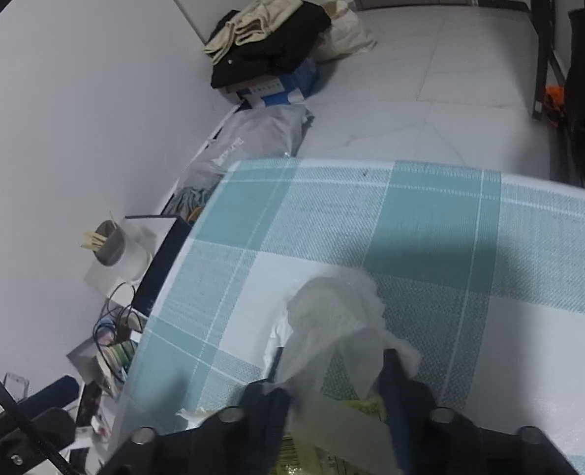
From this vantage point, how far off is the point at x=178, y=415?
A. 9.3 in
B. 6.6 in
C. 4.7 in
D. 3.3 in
B
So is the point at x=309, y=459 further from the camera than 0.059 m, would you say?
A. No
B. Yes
B
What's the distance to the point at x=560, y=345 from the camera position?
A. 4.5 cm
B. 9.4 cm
B
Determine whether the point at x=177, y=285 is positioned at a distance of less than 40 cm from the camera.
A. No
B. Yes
B
